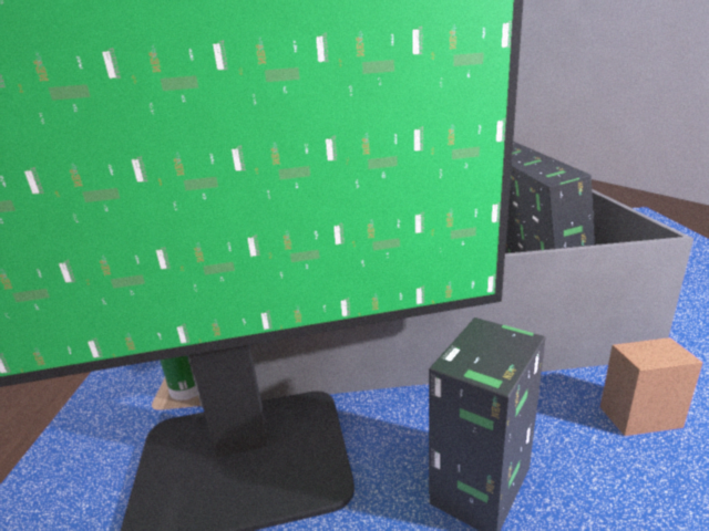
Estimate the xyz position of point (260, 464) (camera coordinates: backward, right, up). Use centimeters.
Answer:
(-48.2, -9.8, -20.7)

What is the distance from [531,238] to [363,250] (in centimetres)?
39.9

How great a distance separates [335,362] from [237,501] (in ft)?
0.61

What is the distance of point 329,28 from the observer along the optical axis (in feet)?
1.13

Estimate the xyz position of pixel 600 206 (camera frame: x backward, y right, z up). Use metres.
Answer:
(-0.701, 0.374, 0.090)

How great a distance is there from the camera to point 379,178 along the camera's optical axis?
0.40 metres

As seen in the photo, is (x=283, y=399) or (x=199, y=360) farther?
(x=283, y=399)

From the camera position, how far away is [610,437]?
494 millimetres

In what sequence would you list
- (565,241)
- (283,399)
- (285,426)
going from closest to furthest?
(285,426) < (283,399) < (565,241)

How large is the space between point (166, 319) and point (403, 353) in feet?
0.94

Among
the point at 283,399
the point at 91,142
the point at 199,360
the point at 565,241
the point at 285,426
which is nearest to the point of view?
the point at 91,142

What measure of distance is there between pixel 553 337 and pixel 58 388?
2.00 meters

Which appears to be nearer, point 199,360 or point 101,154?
point 101,154

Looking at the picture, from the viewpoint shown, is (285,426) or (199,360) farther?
(285,426)

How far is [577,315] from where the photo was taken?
0.57m

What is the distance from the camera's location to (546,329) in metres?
0.57

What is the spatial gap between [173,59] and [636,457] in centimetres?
55.6

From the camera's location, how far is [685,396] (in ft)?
1.57

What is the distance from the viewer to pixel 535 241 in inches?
27.66

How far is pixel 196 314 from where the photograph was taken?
41.3cm

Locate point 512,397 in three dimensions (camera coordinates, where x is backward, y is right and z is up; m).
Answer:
(-0.344, 0.118, -0.099)

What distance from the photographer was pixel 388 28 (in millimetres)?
351

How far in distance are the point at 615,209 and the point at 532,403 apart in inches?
15.48
